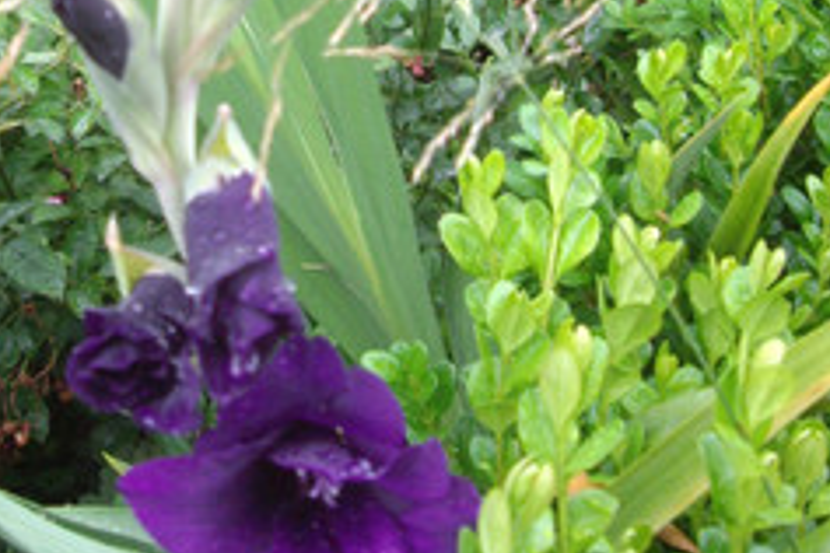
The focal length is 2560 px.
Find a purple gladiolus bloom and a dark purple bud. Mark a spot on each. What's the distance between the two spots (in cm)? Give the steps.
Purple gladiolus bloom: pixel (306, 516), depth ≈ 74.5 cm
Dark purple bud: pixel (239, 285), depth ≈ 68.8 cm
Difference in the image plane ≈ 7.7 cm
Depth difference = 74.5 - 68.8 = 5.7 cm
Straight-line distance = sqrt(difference in the image plane^2 + depth difference^2) = sqrt(7.7^2 + 5.7^2) = 9.6 cm
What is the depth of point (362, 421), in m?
0.729
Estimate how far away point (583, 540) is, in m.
0.777
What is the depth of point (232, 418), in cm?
72.4
